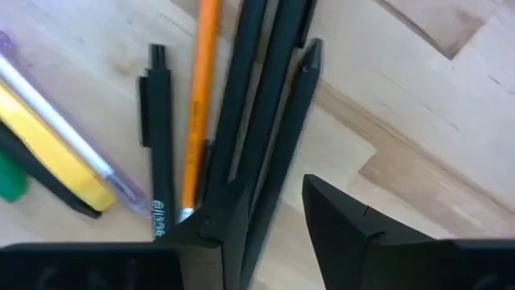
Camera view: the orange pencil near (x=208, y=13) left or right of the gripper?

left

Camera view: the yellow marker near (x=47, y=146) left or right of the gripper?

left

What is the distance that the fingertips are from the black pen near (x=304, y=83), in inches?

about 1.7 inches

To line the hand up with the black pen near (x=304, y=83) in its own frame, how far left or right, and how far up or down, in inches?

0.3 inches right / 1.7 inches up

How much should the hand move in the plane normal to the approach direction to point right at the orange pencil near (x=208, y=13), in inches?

1.2 inches left / 2.7 inches up

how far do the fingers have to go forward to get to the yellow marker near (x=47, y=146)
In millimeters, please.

about 13 millimeters

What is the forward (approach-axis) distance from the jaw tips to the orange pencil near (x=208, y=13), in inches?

about 0.7 inches

